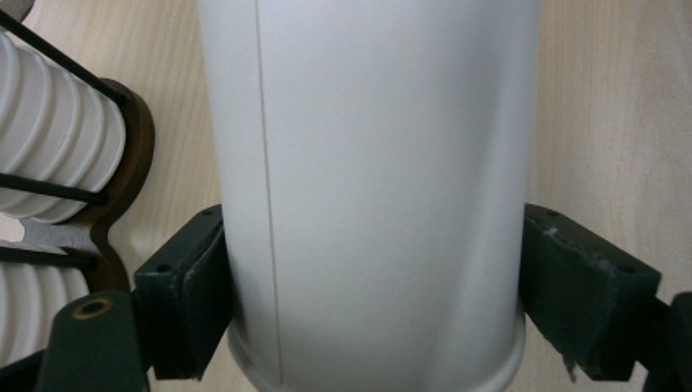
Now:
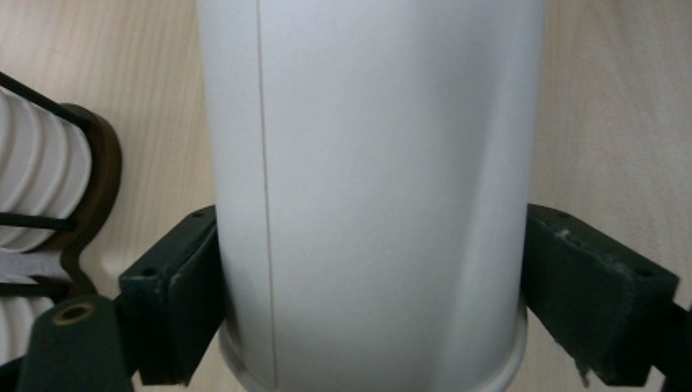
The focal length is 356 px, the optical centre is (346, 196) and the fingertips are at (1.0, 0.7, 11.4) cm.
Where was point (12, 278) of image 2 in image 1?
[43, 248]
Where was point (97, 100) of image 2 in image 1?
[132, 76]
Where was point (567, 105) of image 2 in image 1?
[626, 102]
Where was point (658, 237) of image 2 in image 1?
out of view
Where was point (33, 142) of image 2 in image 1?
[72, 113]
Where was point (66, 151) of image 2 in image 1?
[102, 124]
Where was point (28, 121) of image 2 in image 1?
[68, 92]
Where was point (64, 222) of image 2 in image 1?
[96, 196]
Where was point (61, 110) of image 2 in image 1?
[99, 83]
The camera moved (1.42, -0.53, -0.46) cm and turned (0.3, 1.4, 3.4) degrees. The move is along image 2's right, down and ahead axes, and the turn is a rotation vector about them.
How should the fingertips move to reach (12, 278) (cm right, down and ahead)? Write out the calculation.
Match in image 1: (43, 248)
Lens distortion: small
With the camera's turn undone = (43, 248) rotated by (-0.3, -1.4, -3.4) degrees = (31, 270)
Shift in x = 31 - 12 = 19 px
Pixels from centre = 31 - 346 = -315 px
Depth = (focal length × move right - pixels from centre × move ahead) / shift = (356 × 1.42 - (-315) × (-0.46)) / 19 = (505.52 - 144.9) / 19 = 360.62 / 19 = 19.0 cm
Right of the camera ≈ -18.0 cm
Down from the camera ≈ 4.4 cm
From the fingertips = (right, down, depth) - fingertips = (-18.0, 4.4, 19.0) - (1.0, 0.7, 11.4) = (-19.0, 3.7, 7.6) cm
Between the fingers? no
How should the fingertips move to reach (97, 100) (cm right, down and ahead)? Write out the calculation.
Match in image 1: (132, 76)
Lens distortion: small
With the camera's turn undone = (132, 76) rotated by (-0.3, -1.4, -3.4) degrees = (114, 90)
Shift in x = 114 - 97 = 17 px
Pixels from centre = 114 - 346 = -232 px
Depth = (focal length × move right - pixels from centre × move ahead) / shift = (356 × 1.42 - (-232) × (-0.46)) / 17 = (505.52 - 106.72) / 17 = 398.8 / 17 = 23.5 cm
Right of the camera ≈ -16.7 cm
Down from the camera ≈ -6.4 cm
From the fingertips = (right, down, depth) - fingertips = (-16.7, -6.4, 23.5) - (1.0, 0.7, 11.4) = (-17.7, -7.1, 12.1) cm
Between the fingers? no
